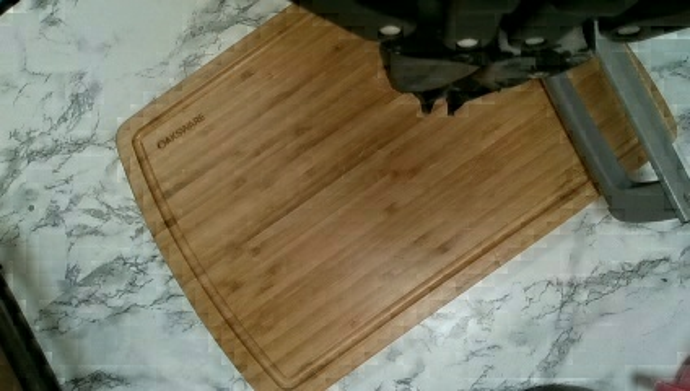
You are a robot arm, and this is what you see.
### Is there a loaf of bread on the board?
No, there isn't.

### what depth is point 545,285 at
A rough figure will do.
Relative to the camera, point 545,285 sits at a depth of 0.42 meters.

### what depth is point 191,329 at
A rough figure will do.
Relative to the camera, point 191,329 sits at a depth of 0.43 meters.

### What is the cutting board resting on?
The cutting board is on a white and grey marble-patterned surface.

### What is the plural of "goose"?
Geese

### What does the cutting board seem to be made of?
It seems to be made of wood or bamboo.

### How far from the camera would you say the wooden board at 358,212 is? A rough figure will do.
In this image, the depth of the wooden board at 358,212 is roughly 0.42 meters.

